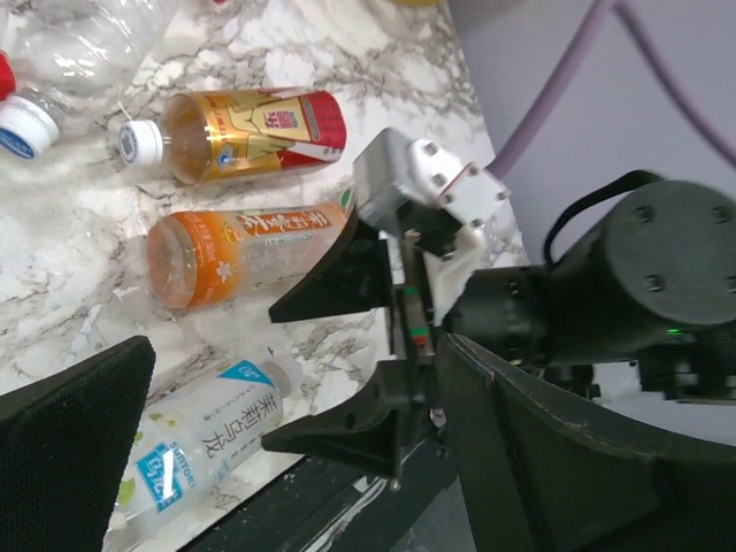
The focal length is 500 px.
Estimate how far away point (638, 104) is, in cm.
65.4
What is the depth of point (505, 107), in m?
0.767
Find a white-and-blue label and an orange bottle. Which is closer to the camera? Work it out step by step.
White-and-blue label: pixel (194, 442), depth ~ 28.8 cm
Orange bottle: pixel (240, 246), depth ~ 33.2 cm
Comparison: 28.8 < 33.2
Closer to the camera: white-and-blue label
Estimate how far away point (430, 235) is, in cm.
20.4
